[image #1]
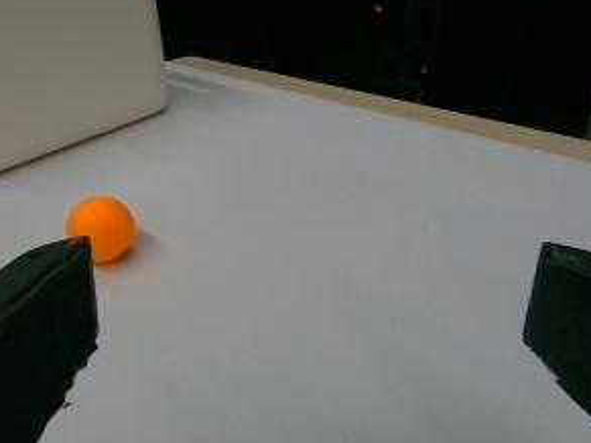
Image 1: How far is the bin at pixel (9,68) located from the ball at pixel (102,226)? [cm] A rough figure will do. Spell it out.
nineteen centimetres
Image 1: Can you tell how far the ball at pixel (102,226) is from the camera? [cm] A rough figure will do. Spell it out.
twenty-five centimetres
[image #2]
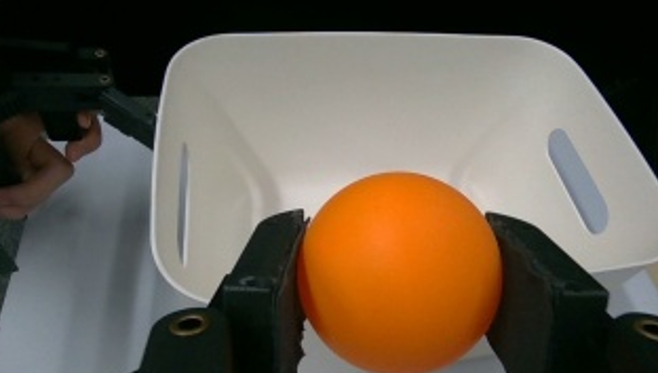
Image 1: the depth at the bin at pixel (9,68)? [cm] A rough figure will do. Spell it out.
thirty-four centimetres
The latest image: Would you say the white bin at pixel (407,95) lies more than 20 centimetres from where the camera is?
yes
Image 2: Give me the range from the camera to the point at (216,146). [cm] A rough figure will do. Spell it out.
thirty-three centimetres
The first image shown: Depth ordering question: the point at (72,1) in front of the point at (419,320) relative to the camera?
no
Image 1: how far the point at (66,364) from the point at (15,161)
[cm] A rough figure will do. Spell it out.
thirty-seven centimetres
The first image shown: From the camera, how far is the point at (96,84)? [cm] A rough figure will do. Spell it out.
forty centimetres
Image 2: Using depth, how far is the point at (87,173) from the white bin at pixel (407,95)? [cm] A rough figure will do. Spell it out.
twenty-eight centimetres
